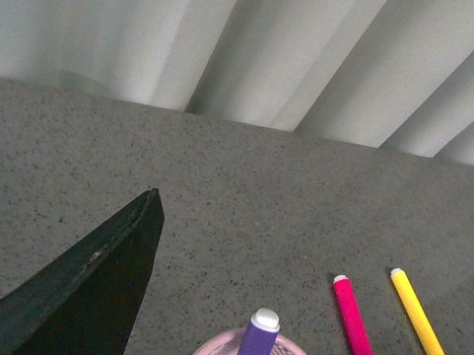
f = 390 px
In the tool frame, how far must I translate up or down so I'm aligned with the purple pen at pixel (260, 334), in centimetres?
down 11 cm
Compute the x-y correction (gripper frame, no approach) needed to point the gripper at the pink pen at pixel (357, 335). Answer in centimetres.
right 6 cm and down 27 cm
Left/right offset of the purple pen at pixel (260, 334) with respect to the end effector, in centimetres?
left 2 cm
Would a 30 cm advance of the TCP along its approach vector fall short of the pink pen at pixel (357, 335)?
no
